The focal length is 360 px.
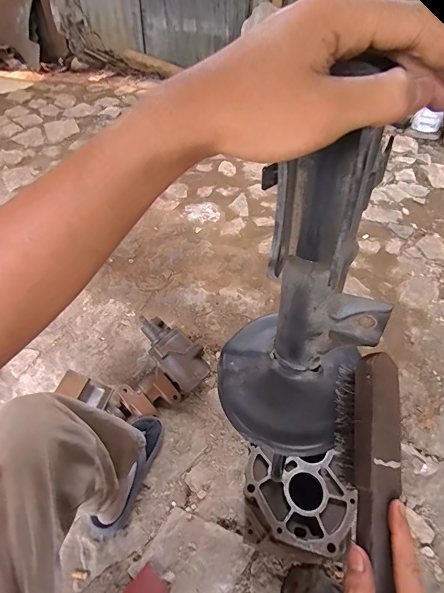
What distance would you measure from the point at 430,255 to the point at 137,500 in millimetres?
1318

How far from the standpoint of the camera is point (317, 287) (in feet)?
0.95

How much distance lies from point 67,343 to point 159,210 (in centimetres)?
73.4

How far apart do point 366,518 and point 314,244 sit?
0.732ft

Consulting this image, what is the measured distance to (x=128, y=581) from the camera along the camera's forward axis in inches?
27.79

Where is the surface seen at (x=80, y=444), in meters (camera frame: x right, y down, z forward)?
(-0.180, 0.188, 0.453)

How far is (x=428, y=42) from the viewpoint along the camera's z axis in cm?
16.1

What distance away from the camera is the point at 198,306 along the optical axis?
118.7 centimetres

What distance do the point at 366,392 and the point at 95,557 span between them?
719mm

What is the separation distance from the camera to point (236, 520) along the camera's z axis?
2.595ft

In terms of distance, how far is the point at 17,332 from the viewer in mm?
203

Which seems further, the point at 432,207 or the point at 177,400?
the point at 432,207

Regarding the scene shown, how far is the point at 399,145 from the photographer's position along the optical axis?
196.6cm

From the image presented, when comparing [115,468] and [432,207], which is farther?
[432,207]

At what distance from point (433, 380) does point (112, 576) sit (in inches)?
36.53

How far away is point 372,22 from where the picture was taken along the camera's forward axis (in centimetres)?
15.4

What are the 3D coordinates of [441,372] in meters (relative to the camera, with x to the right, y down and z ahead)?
(0.629, 0.218, 1.019)

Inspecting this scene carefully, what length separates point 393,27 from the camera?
15.7 centimetres

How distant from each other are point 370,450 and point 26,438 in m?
0.35

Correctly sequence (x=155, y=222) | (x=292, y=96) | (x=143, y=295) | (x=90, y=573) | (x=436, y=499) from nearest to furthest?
(x=292, y=96), (x=90, y=573), (x=436, y=499), (x=143, y=295), (x=155, y=222)

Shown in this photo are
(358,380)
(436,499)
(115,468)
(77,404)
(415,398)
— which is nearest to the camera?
(358,380)

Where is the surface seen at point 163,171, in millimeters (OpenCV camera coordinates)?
(-29, -63, 181)

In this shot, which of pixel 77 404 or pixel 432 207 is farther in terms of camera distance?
pixel 432 207
